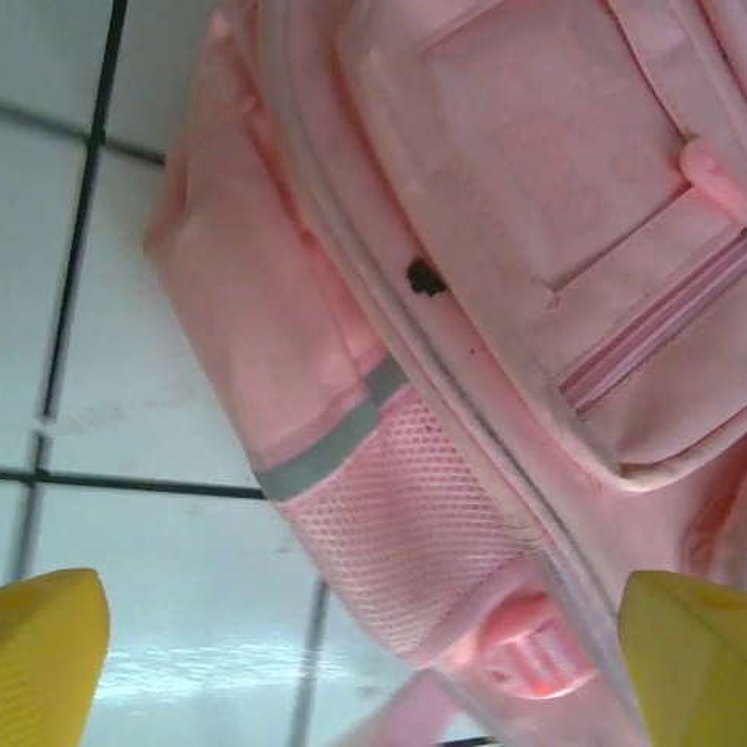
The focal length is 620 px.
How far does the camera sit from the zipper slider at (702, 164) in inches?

6.9 in

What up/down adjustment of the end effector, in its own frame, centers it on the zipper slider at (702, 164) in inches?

1.9 in up

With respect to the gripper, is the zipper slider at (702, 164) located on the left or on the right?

Right

